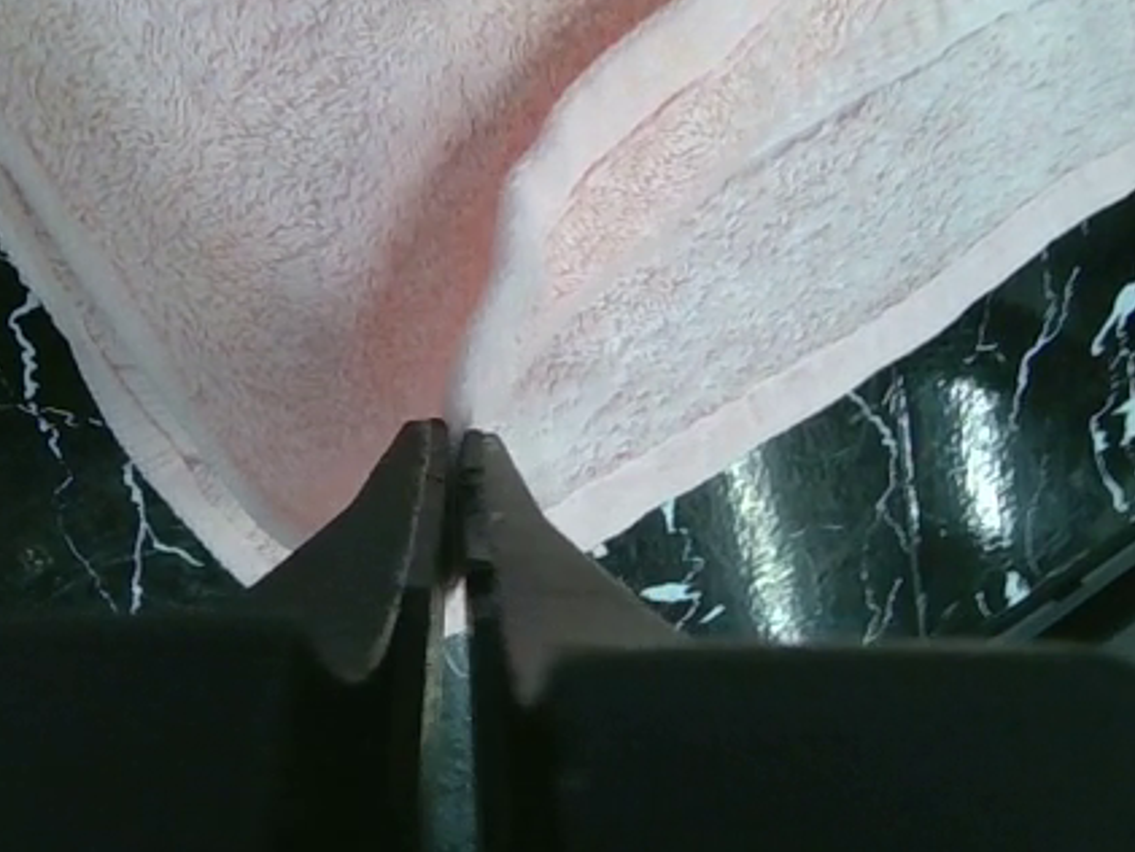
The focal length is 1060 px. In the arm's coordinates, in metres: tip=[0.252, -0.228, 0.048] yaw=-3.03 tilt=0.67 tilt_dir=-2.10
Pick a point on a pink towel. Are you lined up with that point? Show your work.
Pink towel: pixel (570, 57)
Spot straight below the gripper: (377, 377)
Offset right in the image ~ 0.032 m
Offset up in the image ~ 0.052 m
Image right, in the arm's axes = (cos(yaw), sin(yaw)) = (cos(-3.03), sin(-3.03)) = (-0.994, -0.111)
Image up, in the arm's axes = (-sin(yaw), cos(yaw)) = (0.111, -0.994)
Move = offset right * image right + offset up * image up = 0.032 * (-0.994, -0.111) + 0.052 * (0.111, -0.994) = (-0.026, -0.055) m
Goal = tip + move = (0.252, -0.228) + (-0.026, -0.055) = (0.226, -0.283) m
Distance to move = sqrt((-0.026)**2 + (-0.055)**2) = 0.061 m
Lined up (within 0.02 m)? 0.061 >= 0.02, so no
